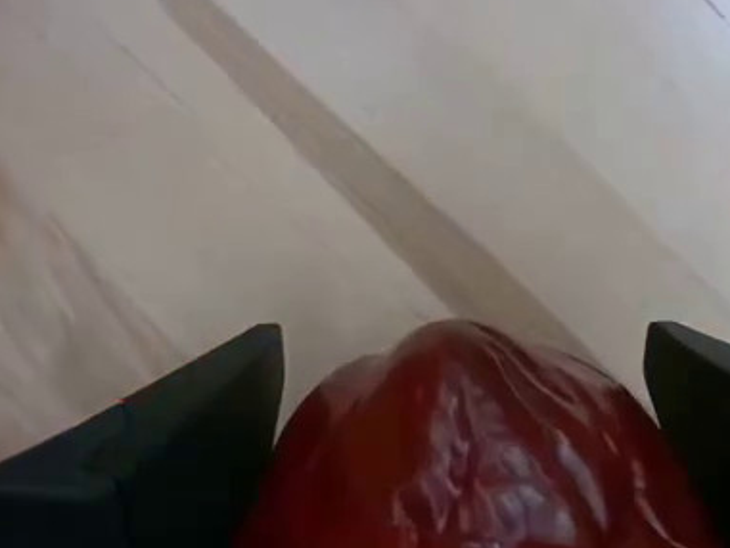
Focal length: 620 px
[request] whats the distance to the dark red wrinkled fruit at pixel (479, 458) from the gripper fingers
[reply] 3.9cm
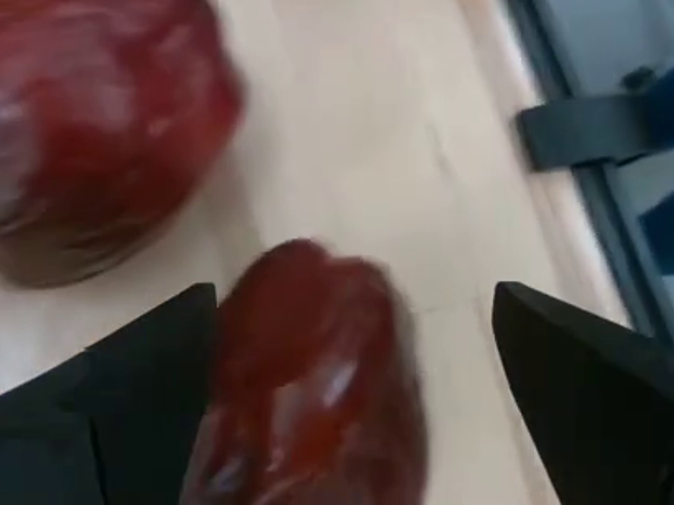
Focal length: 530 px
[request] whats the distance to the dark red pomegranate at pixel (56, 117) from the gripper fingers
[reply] 7.7cm
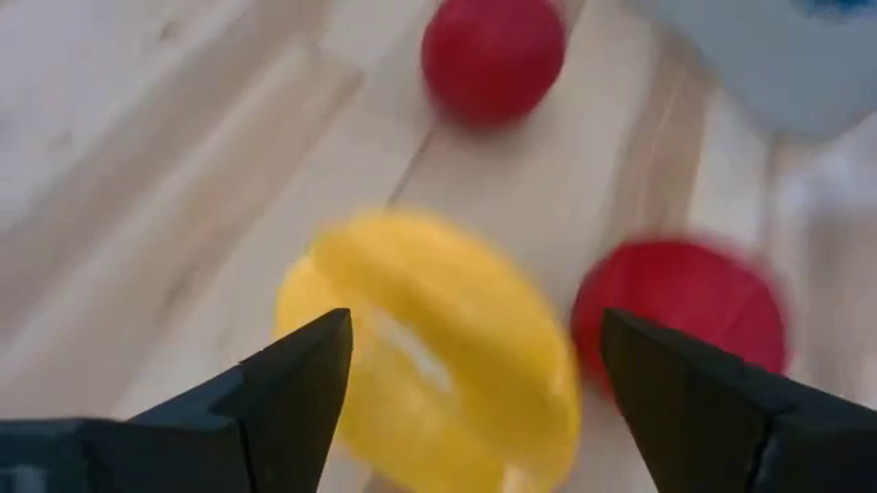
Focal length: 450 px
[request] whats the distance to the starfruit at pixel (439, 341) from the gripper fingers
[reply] 1.9cm
